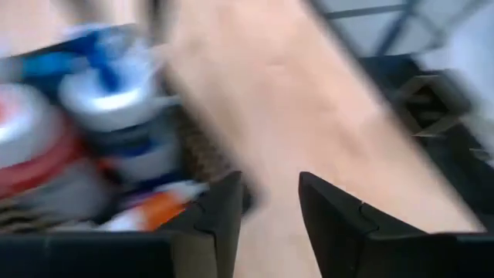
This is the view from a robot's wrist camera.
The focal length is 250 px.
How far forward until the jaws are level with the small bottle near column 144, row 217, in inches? 0.7 in
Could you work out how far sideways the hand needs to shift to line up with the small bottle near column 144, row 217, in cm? left by 6.7 cm
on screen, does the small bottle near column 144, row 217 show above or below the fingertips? below
